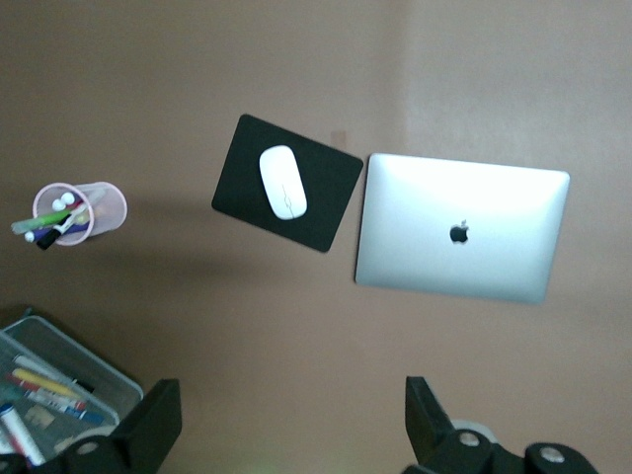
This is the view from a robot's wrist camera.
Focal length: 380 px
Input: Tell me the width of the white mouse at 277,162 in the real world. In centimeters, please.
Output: Approximately 5.8 cm.
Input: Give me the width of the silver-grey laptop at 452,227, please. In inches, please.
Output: About 8.2 in.
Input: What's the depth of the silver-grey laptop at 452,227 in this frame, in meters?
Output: Looks like 0.596 m.
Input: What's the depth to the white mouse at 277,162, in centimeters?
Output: Roughly 58.4 cm.
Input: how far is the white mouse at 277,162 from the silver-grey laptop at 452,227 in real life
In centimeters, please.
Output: They're about 28.9 cm apart.
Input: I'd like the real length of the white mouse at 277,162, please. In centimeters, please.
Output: Around 11.2 cm, longest side.
